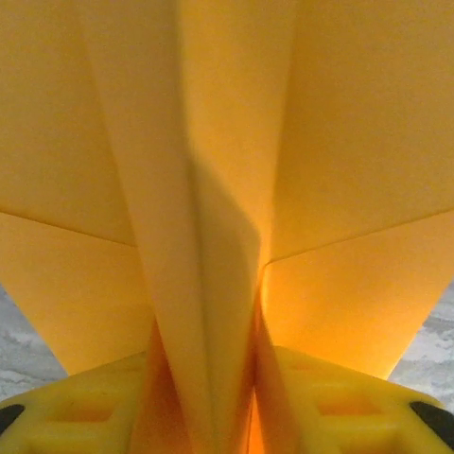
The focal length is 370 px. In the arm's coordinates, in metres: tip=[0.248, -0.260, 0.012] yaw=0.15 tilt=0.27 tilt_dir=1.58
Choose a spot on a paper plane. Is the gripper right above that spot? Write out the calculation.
Paper plane: at (204, 142)
Where the gripper would land: (214, 367)
Offset right in the picture ≈ -0.003 m
Offset up in the picture ≈ 0.054 m
Picture right, in the arm's axes = (cos(yaw), sin(yaw)) = (cos(0.15), sin(0.15)) = (0.989, 0.149)
Picture up, in the arm's axes = (-sin(yaw), cos(yaw)) = (-0.149, 0.989)
Move = offset right × picture right + offset up × picture up = -0.003 × (0.989, 0.149) + 0.054 × (-0.149, 0.989) = (-0.011, 0.053) m
New position = tip + move = (0.248, -0.260) + (-0.011, 0.053) = (0.237, -0.207) m
Distance to move = √((-0.011)² + 0.053²) = 0.054 m
Lined up (within 0.02 m)? 0.054 ≥ 0.02, so no
